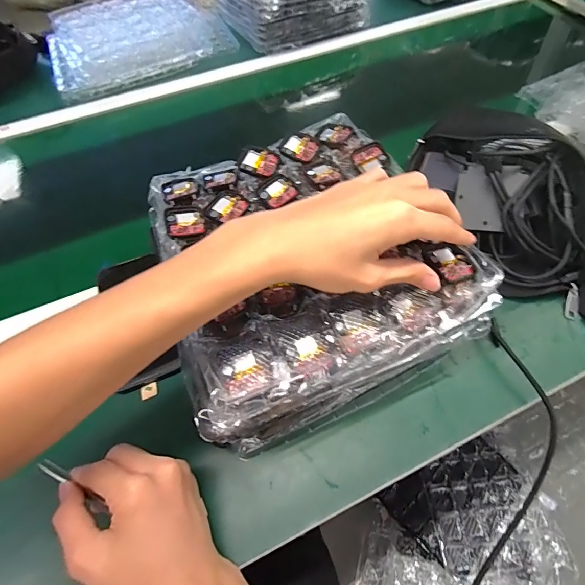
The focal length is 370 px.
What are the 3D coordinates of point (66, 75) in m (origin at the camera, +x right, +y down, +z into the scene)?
(-0.436, -0.430, 0.741)

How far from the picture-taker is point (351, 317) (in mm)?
317

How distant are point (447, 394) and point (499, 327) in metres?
0.10

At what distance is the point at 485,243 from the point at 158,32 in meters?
0.76

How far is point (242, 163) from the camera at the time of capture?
1.346 ft

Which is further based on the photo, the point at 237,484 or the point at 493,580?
the point at 493,580

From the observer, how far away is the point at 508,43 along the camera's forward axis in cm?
102.7

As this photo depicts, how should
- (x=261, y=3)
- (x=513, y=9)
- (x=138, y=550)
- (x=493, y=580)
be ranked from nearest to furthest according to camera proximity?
(x=138, y=550) → (x=261, y=3) → (x=493, y=580) → (x=513, y=9)

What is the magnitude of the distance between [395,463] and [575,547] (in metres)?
0.85

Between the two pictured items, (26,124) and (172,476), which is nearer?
(172,476)

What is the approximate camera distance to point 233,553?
33.0 cm

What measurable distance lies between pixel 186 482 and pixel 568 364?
38.7 cm

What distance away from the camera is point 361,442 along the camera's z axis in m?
0.36

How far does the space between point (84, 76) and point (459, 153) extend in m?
0.69

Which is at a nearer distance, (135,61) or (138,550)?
(138,550)

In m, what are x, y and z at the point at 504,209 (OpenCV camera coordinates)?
(0.229, -0.090, 0.374)

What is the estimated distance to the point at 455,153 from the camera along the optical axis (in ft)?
1.54

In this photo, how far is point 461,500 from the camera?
832 mm

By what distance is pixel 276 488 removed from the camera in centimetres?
35.1

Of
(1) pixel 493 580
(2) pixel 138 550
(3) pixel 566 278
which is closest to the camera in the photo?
(2) pixel 138 550

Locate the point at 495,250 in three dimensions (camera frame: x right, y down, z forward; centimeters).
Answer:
(23.7, -5.0, 40.5)

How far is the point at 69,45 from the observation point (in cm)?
75.5

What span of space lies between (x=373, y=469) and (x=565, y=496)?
808mm
